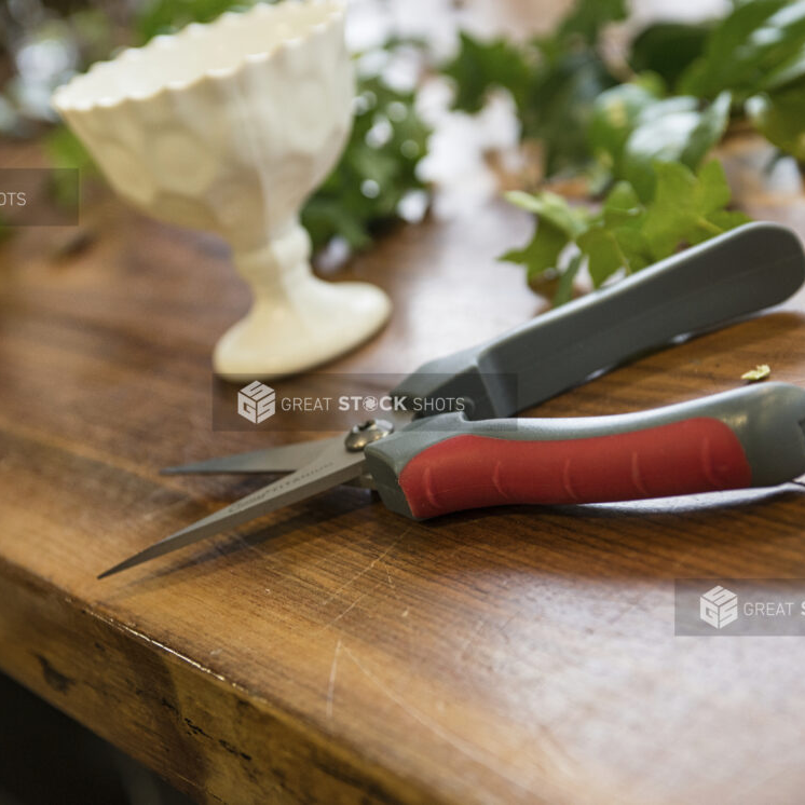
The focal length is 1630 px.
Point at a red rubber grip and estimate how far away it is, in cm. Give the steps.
Pixel: (576, 467)
Edge pixels: (397, 479), (745, 455)
Span in pixels = √((745 − 397)² + (479 − 455)²) = 349 px
True span ≈ 7.3 cm
Depth = focal length × true span / span in pixels = 1630 × 7.3 / 349 = 34.1 cm
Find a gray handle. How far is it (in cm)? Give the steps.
Pixel: (617, 322)
Edge pixels: (410, 408), (802, 248)
Span in pixels = √((802 − 410)² + (408 − 248)²) = 423 px
True span ≈ 10.2 cm
Depth = focal length × true span / span in pixels = 1630 × 10.2 / 423 = 39.3 cm
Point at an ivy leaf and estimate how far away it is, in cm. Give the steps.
Pixel: (625, 226)
Edge pixels: (502, 257), (730, 196)
Span in pixels = √((730 − 502)² + (257 − 196)²) = 236 px
True span ≈ 6.2 cm
Depth = focal length × true span / span in pixels = 1630 × 6.2 / 236 = 42.8 cm
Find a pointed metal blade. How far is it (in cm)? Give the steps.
Pixel: (261, 501)
Edge pixels: (99, 576), (363, 452)
Span in pixels = √((363 − 99)² + (576 − 452)²) = 292 px
True span ≈ 6.6 cm
Depth = focal length × true span / span in pixels = 1630 × 6.6 / 292 = 36.8 cm
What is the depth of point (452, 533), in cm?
36.3
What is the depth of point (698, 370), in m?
0.39
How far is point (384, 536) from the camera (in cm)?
37.2
